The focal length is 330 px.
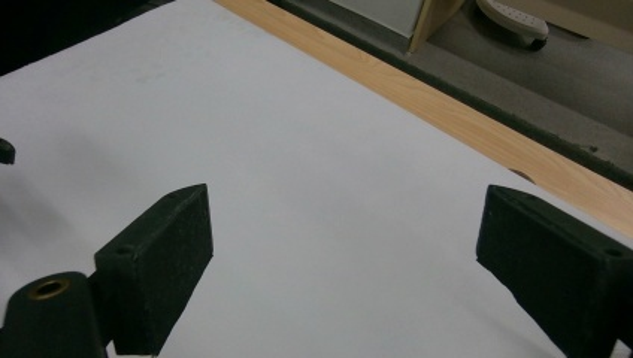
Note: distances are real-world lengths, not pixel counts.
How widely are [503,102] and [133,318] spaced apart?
1549 millimetres

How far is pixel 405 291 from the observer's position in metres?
0.271

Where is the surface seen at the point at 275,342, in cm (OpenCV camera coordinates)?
(-3.0, 12.3, 24.4)

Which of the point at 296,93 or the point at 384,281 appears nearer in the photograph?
the point at 384,281

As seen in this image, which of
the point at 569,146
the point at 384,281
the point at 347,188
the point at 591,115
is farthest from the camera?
the point at 591,115

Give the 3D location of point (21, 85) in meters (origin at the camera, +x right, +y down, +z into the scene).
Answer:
(-0.344, -0.110, 0.377)

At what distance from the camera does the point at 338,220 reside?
0.305 m

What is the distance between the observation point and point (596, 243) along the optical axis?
0.221ft

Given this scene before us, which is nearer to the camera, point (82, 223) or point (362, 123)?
point (82, 223)

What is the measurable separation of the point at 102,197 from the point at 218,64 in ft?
0.710

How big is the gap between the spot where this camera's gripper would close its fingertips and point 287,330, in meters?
0.177

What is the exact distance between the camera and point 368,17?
1.494 meters

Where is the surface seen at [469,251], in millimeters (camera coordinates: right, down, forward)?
(141, 66, 295)

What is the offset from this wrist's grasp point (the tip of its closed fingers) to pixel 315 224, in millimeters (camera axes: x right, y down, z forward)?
(-8, 33, 188)

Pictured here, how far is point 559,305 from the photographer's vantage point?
0.072m

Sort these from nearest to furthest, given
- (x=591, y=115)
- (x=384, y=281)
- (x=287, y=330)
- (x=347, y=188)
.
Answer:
(x=287, y=330), (x=384, y=281), (x=347, y=188), (x=591, y=115)

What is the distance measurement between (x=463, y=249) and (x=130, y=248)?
11.54 inches

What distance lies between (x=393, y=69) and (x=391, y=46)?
3.824 feet

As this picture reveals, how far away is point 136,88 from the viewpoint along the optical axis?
0.386m

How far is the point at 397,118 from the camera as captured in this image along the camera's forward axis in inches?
15.09

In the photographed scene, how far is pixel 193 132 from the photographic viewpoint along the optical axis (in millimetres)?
355

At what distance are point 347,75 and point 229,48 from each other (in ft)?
0.541

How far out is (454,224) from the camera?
30.9 centimetres

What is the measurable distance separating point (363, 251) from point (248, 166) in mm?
143

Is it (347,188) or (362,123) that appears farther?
(362,123)

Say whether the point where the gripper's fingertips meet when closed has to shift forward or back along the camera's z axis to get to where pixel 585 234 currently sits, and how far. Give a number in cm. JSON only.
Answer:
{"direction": "back", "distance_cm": 4.2}

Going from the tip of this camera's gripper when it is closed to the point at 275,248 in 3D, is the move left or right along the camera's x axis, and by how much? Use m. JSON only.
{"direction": "left", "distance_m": 0.044}
